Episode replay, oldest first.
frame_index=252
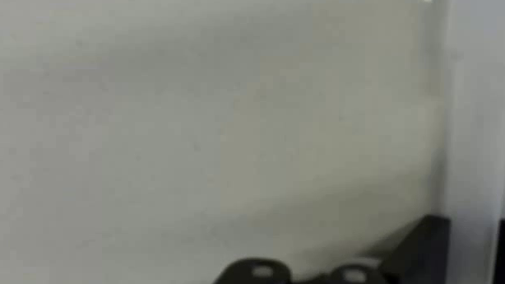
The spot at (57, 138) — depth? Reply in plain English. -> 15 cm or so.
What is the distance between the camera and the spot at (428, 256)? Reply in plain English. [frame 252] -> Around 13 cm.
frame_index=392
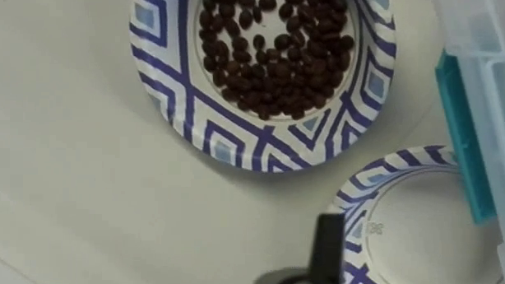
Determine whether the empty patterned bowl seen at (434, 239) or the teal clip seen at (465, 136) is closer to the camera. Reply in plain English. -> The teal clip sits closer.
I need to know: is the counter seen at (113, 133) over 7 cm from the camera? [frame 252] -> yep
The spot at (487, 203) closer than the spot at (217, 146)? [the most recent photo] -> yep
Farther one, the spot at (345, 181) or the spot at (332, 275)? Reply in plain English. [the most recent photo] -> The spot at (345, 181) is more distant.
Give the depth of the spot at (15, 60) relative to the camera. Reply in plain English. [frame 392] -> I'd say 43 cm.
